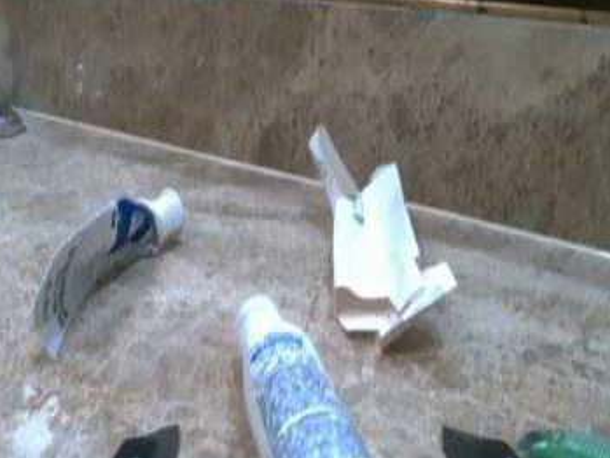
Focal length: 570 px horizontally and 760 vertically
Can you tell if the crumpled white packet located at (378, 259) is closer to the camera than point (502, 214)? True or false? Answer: True.
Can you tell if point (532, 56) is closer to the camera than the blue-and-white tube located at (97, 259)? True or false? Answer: False.
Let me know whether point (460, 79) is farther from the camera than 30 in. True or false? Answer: False.
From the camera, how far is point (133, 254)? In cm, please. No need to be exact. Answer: 39 cm.
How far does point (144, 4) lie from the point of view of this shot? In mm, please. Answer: 587 mm.
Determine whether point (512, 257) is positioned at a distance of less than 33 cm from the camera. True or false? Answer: False.
